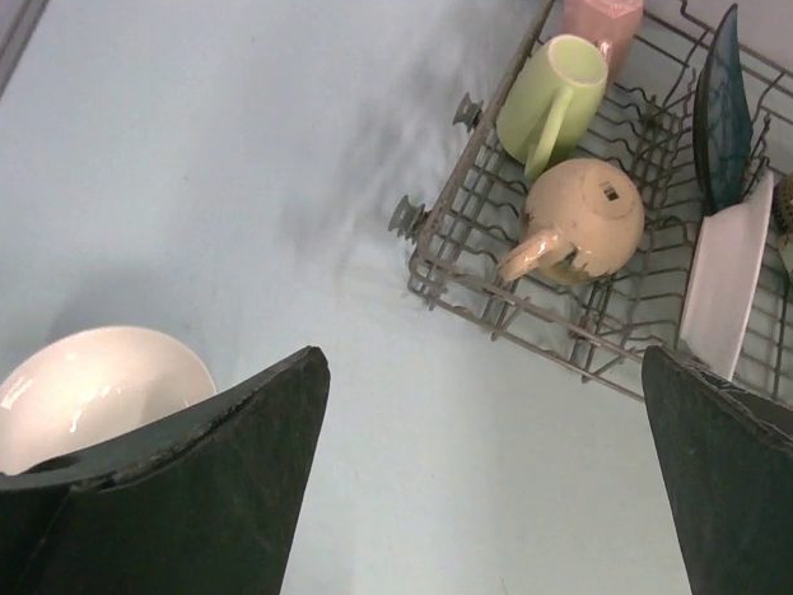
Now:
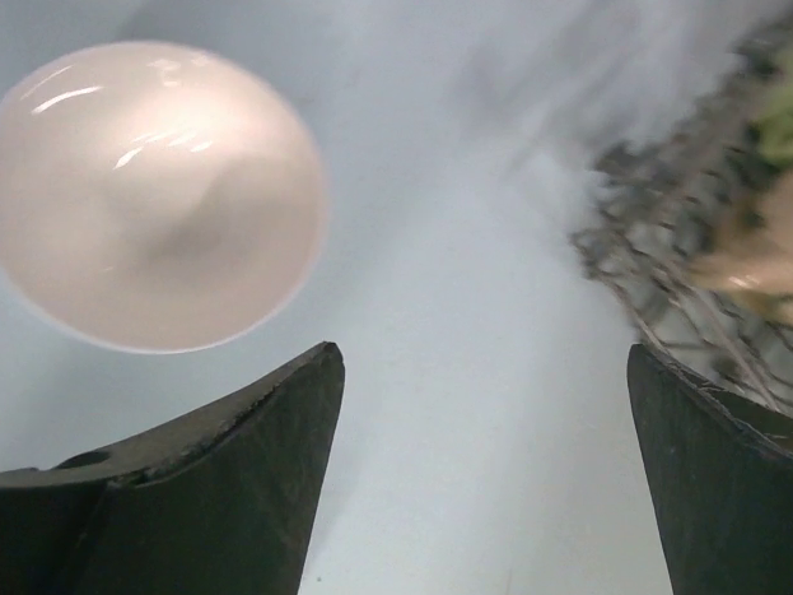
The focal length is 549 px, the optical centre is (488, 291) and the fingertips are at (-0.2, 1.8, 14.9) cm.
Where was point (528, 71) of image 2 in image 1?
[328, 202]
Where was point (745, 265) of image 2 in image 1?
[524, 247]
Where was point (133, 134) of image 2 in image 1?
[72, 402]
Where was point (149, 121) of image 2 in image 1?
[78, 390]
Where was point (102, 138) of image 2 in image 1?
[53, 413]
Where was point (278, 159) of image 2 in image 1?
[177, 369]
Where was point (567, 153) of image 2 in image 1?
[380, 237]
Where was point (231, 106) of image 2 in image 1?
[123, 352]
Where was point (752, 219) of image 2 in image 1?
[527, 218]
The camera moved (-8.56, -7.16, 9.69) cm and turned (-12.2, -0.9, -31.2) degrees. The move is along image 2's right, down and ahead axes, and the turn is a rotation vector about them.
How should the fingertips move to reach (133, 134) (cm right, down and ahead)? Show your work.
Match in image 1: (72, 402)
Lens distortion: small
Corrected for the turn = (72, 402) rotated by (12.2, 0.9, 31.2) degrees = (110, 58)
Shift in y = 58 - 134 = -76 px
Pixels from centre = 58 - 291 = -233 px
Depth = (focal length * move down - pixels from centre * move ahead) / shift = (549 * (-7.16) - (-233) * 9.69) / (-76) = (-3930.84 - (-2257.77)) / (-76) = -1673.07 / (-76) = 22.0 cm
Right of the camera ≈ -14.4 cm
Down from the camera ≈ -6.4 cm
From the fingertips = (right, down, depth) - fingertips = (-14.4, -6.4, 22.0) - (-0.2, 1.8, 14.9) = (-14.2, -8.2, 7.1) cm
Is that point where the fingertips would close? no
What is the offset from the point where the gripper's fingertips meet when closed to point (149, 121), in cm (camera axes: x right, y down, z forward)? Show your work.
Match in image 1: (78, 390)
Lens distortion: small
Corrected for the turn = (78, 390) rotated by (12.2, 0.9, 31.2) degrees = (120, 50)
Shift in y = 50 - 121 = -71 px
Pixels from centre = 50 - 291 = -241 px
Depth = (focal length * move down - pixels from centre * move ahead) / shift = (549 * (-7.16) - (-241) * 9.69) / (-71) = (-3930.84 - (-2335.29)) / (-71) = -1595.55 / (-71) = 22.5 cm
Right of the camera ≈ -14.1 cm
Down from the camera ≈ -7.0 cm
From the fingertips = (right, down, depth) - fingertips = (-14.1, -7.0, 22.5) - (-0.2, 1.8, 14.9) = (-13.9, -8.8, 7.6) cm
Is that point where the fingertips would close? no
